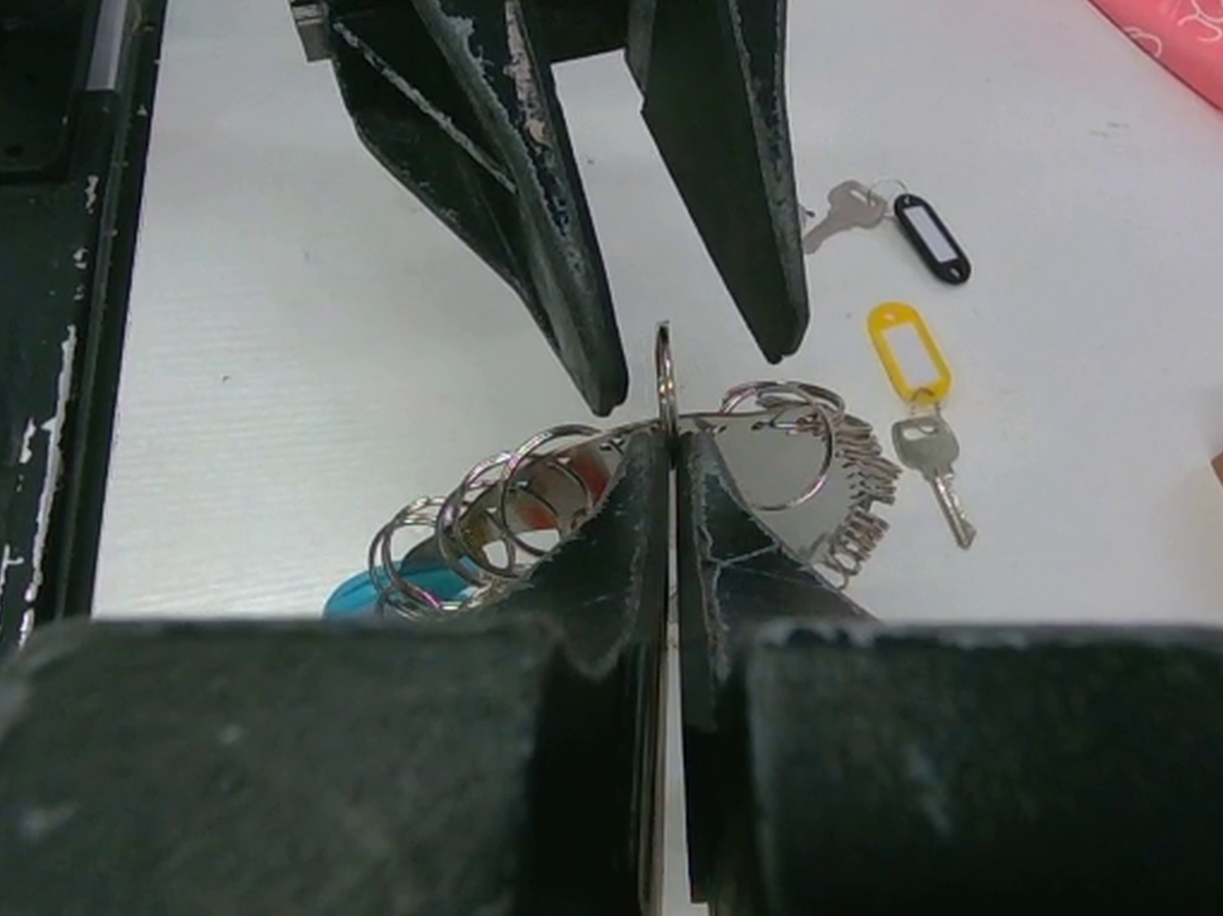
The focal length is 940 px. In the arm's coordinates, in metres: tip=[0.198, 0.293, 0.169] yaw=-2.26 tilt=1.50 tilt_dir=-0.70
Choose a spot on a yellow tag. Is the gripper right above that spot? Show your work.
Yellow tag: pixel (919, 375)
Where the gripper would land: (571, 705)
Error right in the picture ≈ 0.128 m
Error up in the picture ≈ 0.130 m
Picture right, in the arm's axes = (cos(yaw), sin(yaw)) = (cos(-2.26), sin(-2.26)) = (-0.636, -0.772)
Picture up, in the arm's axes = (-sin(yaw), cos(yaw)) = (0.772, -0.636)
Move = error right × picture right + error up × picture up = 0.128 × (-0.636, -0.772) + 0.130 × (0.772, -0.636) = (0.019, -0.181) m
Target = tip + move = (0.198, 0.293) + (0.019, -0.181) = (0.217, 0.112) m
Length of the move = √(0.019² + (-0.181)²) = 0.182 m
Lined up (within 0.02 m)? 0.182 ≥ 0.02, so no
